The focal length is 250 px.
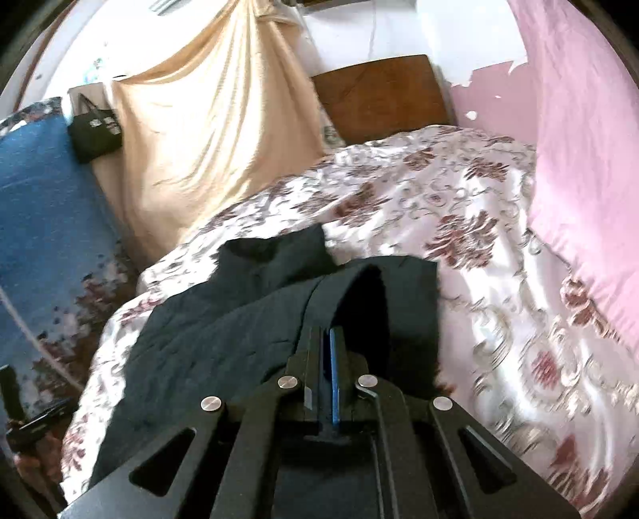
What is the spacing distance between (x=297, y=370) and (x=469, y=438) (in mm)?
66

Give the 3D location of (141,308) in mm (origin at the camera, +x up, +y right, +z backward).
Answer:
(-89, -420, -459)

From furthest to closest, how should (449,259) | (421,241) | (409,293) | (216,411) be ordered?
(421,241) > (449,259) > (409,293) > (216,411)

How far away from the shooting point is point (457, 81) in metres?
0.858

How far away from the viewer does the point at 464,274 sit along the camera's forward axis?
318mm

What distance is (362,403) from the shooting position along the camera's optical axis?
0.073 metres

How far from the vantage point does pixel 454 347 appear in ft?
0.742

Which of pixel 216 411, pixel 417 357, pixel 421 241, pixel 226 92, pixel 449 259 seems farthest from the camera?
pixel 226 92

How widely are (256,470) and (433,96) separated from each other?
1.616 metres

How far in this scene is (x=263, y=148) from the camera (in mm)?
1004

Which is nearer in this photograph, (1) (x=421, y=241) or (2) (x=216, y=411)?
(2) (x=216, y=411)

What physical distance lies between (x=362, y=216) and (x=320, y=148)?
36.15 inches

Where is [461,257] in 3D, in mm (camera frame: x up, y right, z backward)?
(21, 226, -348)

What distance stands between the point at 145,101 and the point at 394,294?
5.668 ft

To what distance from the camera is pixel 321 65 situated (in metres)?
1.086

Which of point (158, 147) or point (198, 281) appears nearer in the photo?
point (198, 281)

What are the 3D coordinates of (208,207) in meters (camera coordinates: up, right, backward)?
(0.288, -0.509, -0.999)

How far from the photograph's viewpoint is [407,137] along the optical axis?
1.088 metres

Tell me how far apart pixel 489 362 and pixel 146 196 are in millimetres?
1412

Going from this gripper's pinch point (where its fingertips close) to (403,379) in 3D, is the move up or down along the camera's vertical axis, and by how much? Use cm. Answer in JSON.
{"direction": "down", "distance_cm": 6.1}

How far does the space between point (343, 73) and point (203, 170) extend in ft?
3.099

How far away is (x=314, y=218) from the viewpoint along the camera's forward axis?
60.0 cm

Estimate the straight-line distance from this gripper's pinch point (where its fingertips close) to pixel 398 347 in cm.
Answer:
12.6

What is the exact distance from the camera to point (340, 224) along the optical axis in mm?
556

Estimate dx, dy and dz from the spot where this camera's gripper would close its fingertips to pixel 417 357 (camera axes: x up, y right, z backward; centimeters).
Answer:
(-4.8, 9.3, -8.5)

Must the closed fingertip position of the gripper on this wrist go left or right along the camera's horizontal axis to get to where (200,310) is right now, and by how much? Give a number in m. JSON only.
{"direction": "left", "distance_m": 0.205}

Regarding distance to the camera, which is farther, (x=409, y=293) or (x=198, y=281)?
(x=198, y=281)
